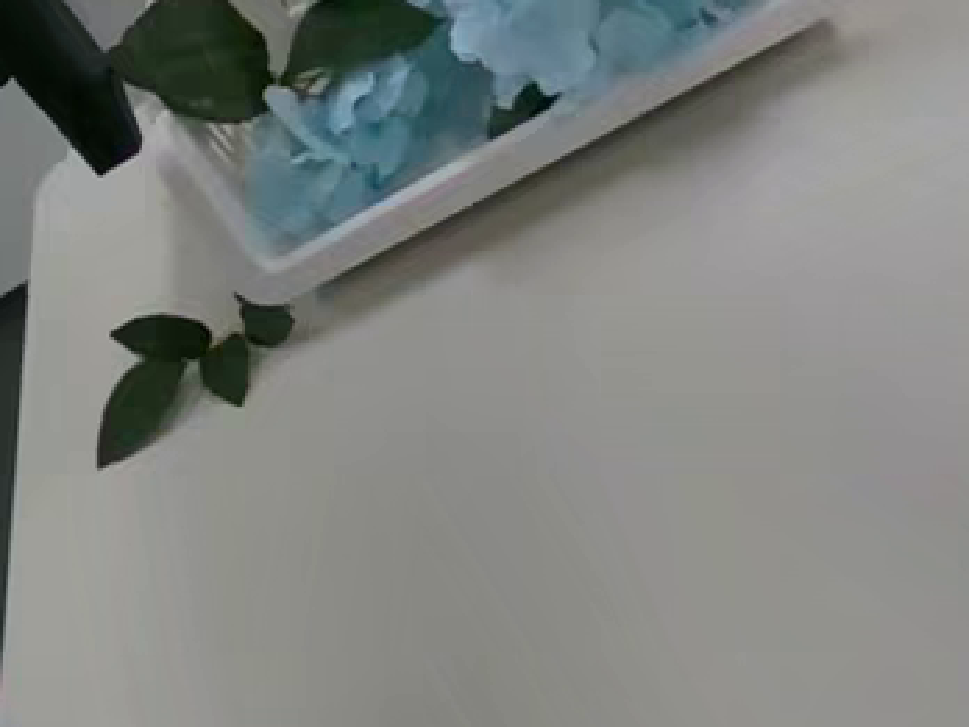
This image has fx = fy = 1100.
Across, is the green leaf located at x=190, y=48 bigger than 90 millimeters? No.
